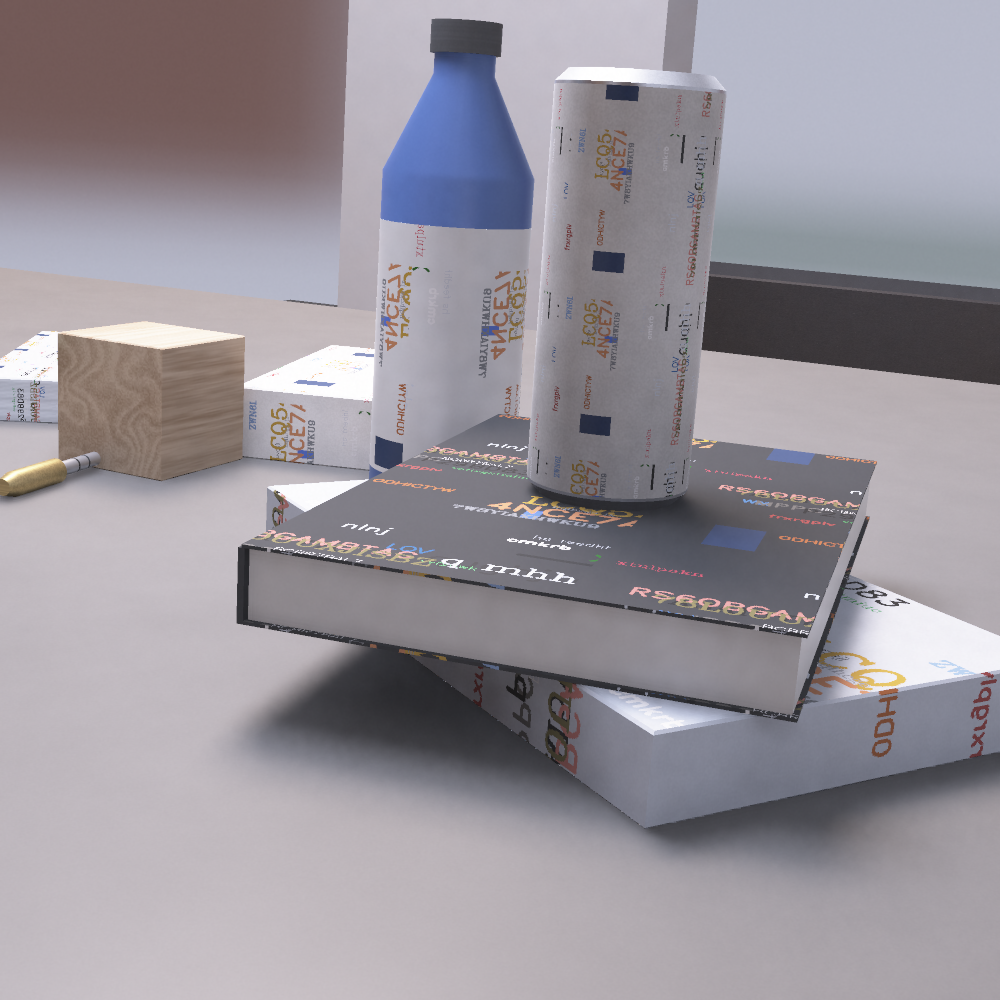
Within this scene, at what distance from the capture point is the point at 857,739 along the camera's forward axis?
0.39 metres

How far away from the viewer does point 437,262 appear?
614 millimetres

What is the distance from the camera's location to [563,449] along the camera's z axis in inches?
18.31

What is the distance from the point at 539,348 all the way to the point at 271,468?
0.27m

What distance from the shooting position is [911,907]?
334mm

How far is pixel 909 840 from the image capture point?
14.41 inches

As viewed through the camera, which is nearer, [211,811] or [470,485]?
[211,811]

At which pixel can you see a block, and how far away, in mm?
(151, 398), 660 mm

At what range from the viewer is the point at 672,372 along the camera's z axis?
45.9 cm

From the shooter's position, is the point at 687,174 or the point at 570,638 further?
the point at 687,174

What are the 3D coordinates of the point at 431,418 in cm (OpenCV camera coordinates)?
(-2.9, -3.5, 62.9)

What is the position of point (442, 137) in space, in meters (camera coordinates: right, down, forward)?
(-0.024, -0.149, 0.609)

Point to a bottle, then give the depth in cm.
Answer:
(451, 255), 61.2 cm

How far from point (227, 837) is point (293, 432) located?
0.39 meters

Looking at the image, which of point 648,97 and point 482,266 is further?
point 482,266

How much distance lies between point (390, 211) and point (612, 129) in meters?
0.20

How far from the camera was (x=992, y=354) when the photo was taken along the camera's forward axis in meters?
2.57

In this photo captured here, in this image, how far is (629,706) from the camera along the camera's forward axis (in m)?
0.37

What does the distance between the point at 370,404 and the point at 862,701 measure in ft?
1.20
